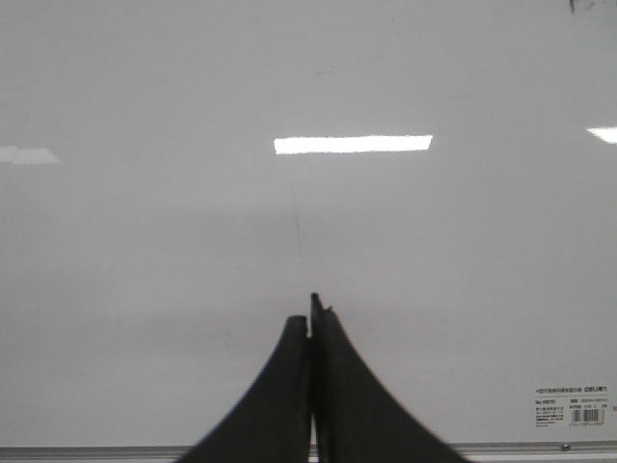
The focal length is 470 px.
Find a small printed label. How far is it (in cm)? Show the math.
Pixel: (570, 404)
Opposite edges: (575, 387), (576, 427)
Span in pixels = sqrt((576 - 575)^2 + (427 - 387)^2) = 40 px
Real span ≈ 2.8 cm
Distance from the camera = focal length * real span / span in pixels = 470 * 2.8 / 40 = 32.9 cm
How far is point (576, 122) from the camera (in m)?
0.306
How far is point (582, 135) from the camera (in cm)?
30.7
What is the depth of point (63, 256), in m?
0.321
